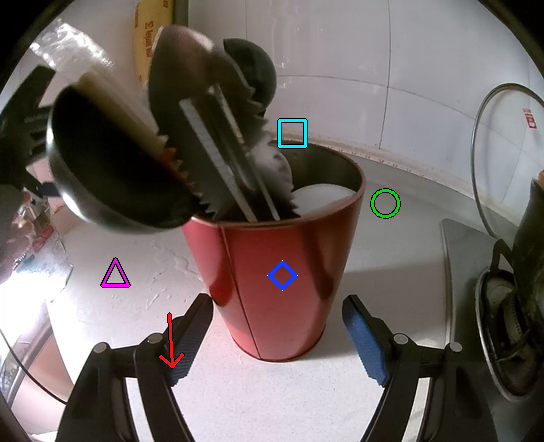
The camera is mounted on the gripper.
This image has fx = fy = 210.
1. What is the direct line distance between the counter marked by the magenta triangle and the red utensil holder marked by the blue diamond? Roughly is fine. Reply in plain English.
Roughly 0.27 metres.
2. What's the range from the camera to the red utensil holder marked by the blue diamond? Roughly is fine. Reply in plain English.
0.08 metres.
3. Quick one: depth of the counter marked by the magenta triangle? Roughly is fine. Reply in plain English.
Looks like 0.23 metres.
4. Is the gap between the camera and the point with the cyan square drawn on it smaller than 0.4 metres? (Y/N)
N
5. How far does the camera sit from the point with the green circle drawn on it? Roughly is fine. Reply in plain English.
The camera is 0.34 metres from the point with the green circle drawn on it.
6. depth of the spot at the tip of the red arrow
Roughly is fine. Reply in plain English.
I'd estimate 0.06 metres.
